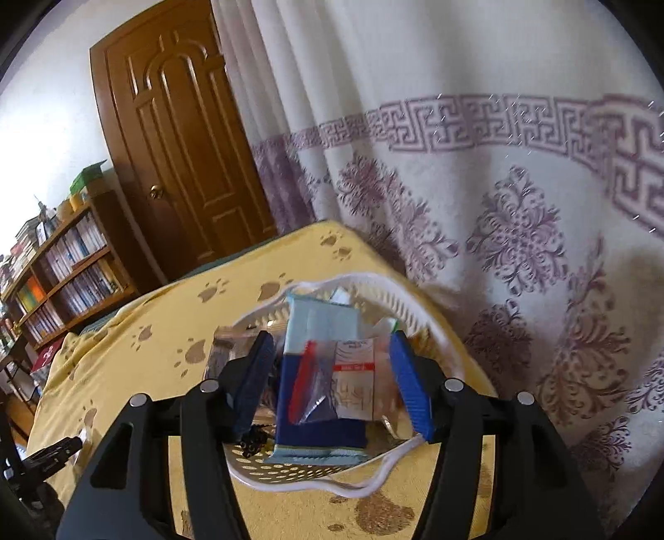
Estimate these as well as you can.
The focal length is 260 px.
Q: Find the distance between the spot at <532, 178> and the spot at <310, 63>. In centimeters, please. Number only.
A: 40.1
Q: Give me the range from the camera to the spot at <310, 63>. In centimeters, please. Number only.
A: 34.1
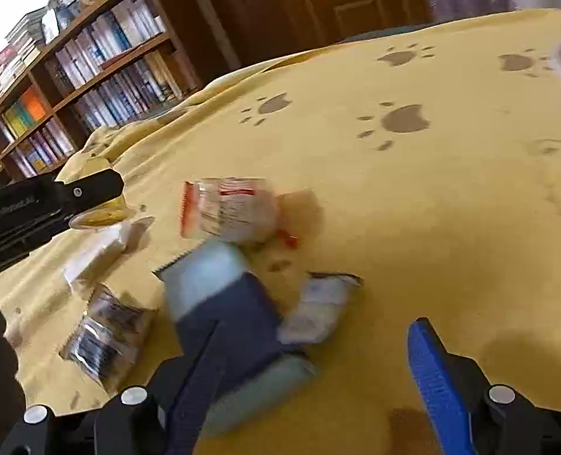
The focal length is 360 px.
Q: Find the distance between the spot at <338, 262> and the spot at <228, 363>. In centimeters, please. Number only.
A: 7.9
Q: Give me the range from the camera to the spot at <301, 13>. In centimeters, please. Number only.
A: 115.5
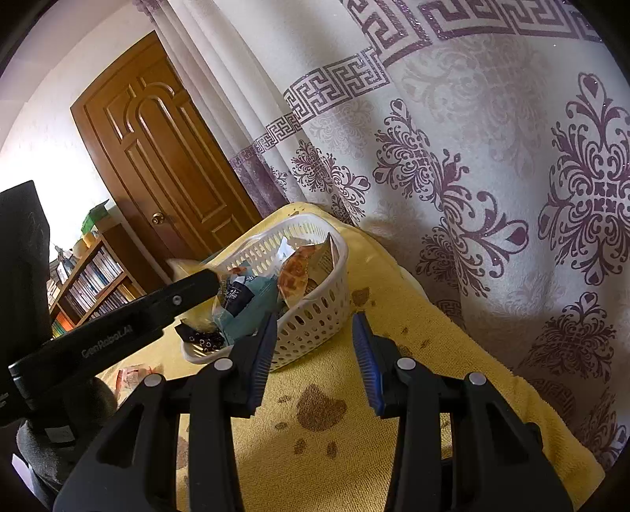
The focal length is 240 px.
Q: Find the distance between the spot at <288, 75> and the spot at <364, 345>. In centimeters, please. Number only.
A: 28.1
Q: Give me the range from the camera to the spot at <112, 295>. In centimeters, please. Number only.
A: 114.6
